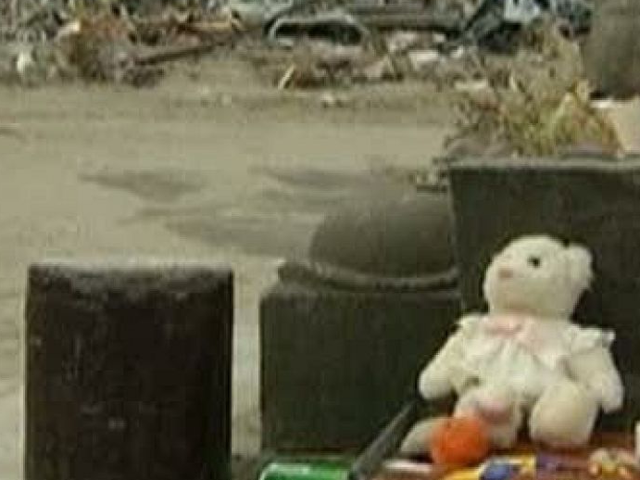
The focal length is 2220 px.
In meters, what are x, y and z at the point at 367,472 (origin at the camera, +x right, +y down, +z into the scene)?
(0.11, 0.54, 5.27)

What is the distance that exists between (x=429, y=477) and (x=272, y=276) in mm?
8718

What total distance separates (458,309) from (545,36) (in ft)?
11.1

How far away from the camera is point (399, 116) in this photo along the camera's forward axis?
2974 cm

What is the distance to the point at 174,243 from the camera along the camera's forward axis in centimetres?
1640

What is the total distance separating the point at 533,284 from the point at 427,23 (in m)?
44.9

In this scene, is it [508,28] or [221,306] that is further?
[508,28]

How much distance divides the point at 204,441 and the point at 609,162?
4.36 feet

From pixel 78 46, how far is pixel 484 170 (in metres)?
31.1

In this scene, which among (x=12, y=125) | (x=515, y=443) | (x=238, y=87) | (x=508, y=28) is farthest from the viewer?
(x=508, y=28)

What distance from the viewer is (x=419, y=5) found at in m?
55.7

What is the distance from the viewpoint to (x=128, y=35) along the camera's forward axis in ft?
134

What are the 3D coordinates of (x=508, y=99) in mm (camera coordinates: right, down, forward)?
(596, -445, 7066)

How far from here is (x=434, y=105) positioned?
103ft

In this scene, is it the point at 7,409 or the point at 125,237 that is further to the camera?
the point at 125,237

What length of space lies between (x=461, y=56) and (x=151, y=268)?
3347cm

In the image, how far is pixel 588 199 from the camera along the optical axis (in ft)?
19.5

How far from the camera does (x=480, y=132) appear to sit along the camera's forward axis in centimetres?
715

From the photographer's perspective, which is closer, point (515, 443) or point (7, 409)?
point (515, 443)

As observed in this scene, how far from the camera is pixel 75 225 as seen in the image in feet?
56.9

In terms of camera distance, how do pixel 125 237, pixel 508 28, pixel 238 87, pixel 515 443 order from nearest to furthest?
pixel 515 443 → pixel 125 237 → pixel 238 87 → pixel 508 28

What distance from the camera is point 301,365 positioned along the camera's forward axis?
6657 millimetres

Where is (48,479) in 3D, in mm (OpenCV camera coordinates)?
(-687, 605, 5642)
